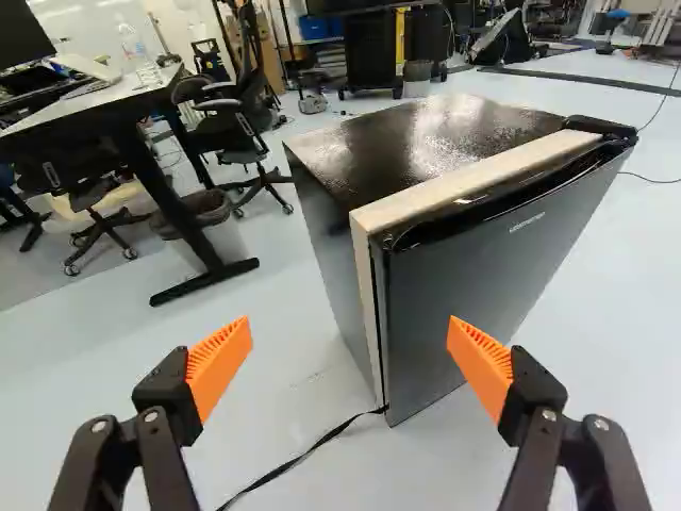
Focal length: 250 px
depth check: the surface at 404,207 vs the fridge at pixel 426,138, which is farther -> The fridge at pixel 426,138 is the more distant one.
